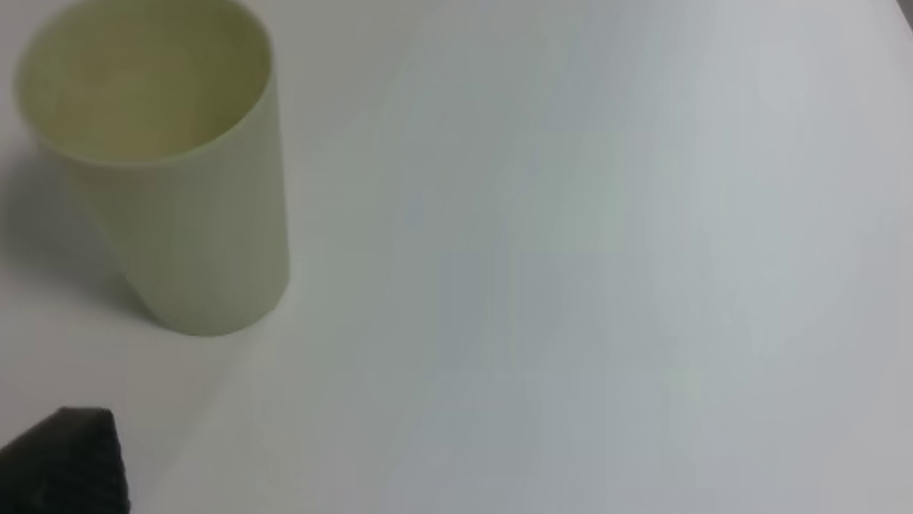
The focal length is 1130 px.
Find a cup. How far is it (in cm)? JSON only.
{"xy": [143, 89], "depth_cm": 35.3}
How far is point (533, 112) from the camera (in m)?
0.468
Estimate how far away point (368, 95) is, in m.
0.465
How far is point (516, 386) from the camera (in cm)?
38.7
